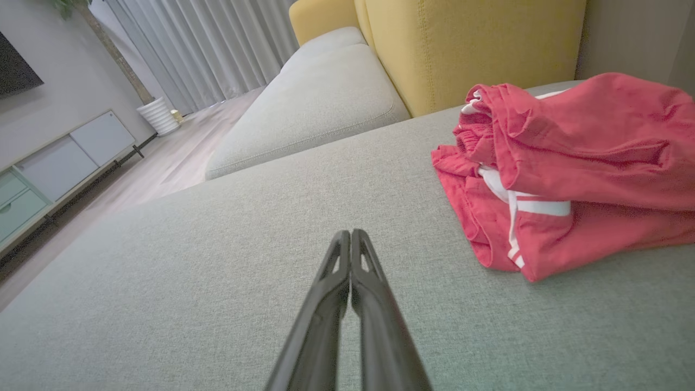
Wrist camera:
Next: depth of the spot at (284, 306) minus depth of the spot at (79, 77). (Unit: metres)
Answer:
-2.21
